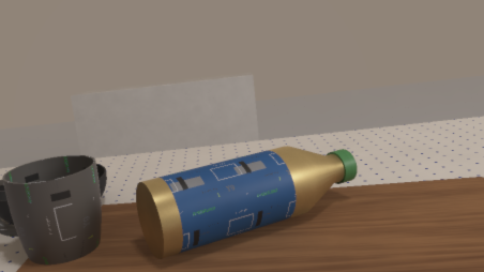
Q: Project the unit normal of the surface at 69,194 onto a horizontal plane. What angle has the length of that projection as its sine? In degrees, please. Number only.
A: 89
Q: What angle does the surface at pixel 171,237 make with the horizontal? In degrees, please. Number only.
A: 80
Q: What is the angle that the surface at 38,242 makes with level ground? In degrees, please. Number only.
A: 81
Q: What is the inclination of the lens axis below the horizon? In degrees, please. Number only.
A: 14
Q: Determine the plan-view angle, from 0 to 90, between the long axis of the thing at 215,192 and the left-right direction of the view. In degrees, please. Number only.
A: 30
